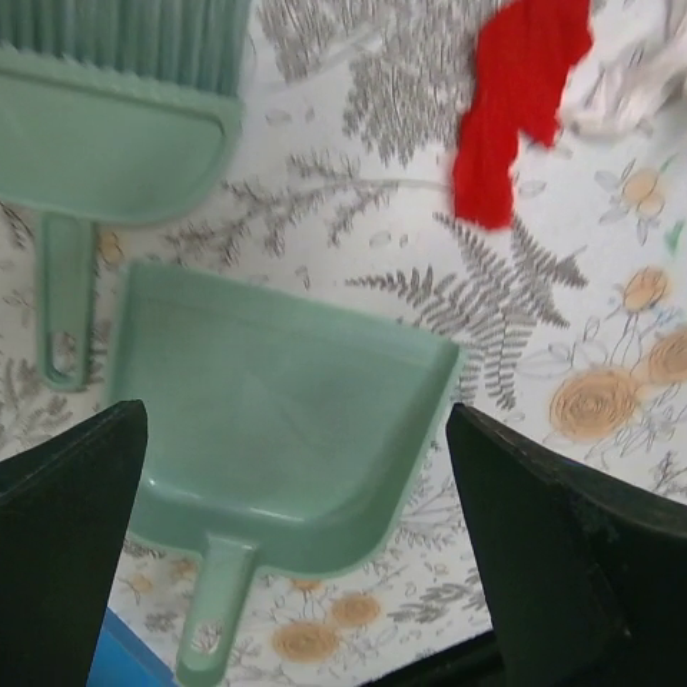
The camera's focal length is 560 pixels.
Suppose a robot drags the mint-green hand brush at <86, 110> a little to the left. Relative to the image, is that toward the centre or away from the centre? away from the centre
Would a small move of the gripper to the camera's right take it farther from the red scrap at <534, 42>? no
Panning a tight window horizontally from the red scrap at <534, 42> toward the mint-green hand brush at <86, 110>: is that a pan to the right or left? left
